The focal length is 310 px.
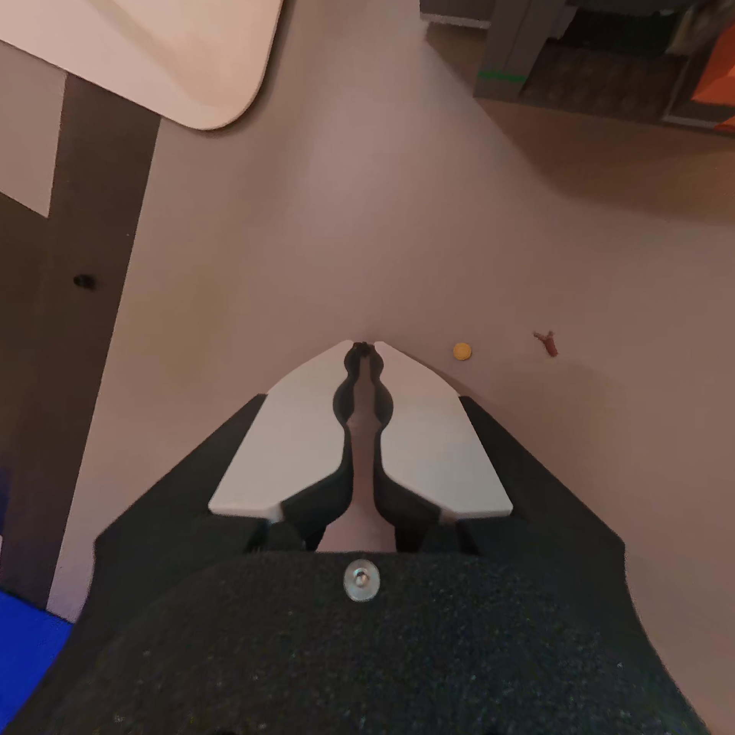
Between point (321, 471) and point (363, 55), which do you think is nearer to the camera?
point (321, 471)

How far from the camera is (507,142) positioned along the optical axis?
119 millimetres

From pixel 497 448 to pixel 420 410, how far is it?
0.022 metres

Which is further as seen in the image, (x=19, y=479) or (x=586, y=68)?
(x=19, y=479)

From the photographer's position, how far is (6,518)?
0.235 m

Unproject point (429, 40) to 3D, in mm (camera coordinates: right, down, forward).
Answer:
(23, -121, 114)

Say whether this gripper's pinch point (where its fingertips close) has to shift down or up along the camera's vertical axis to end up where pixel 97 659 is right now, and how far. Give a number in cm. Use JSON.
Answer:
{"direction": "down", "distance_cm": 4.9}

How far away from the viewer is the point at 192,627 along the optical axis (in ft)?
0.143

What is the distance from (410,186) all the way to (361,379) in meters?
0.089

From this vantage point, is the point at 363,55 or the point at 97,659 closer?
the point at 97,659

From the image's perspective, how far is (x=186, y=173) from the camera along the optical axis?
142 mm

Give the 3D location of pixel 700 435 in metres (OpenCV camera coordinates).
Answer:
(0.146, 0.030, 0.135)

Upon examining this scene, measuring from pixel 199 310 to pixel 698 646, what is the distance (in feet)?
1.037

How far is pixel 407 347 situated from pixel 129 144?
16.0 centimetres

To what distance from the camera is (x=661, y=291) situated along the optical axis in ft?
0.404

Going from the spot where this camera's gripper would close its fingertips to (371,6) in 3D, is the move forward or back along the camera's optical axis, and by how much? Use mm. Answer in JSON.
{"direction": "back", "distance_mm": 29}

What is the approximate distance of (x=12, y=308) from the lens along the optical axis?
18.0cm

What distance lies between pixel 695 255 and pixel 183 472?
0.611 ft

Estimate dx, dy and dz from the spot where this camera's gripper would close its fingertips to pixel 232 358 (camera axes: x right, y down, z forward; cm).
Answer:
(-7.1, 0.5, 2.2)

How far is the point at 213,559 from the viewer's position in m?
0.055

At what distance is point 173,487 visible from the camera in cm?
6.7

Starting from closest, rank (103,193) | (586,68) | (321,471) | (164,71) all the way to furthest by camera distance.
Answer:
(321,471)
(586,68)
(164,71)
(103,193)

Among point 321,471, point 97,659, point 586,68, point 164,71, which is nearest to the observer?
point 97,659

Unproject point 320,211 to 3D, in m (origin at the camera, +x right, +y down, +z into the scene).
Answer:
(-0.021, -0.069, 0.137)

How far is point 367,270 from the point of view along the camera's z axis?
14.1cm

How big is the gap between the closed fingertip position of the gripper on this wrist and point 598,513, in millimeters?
142
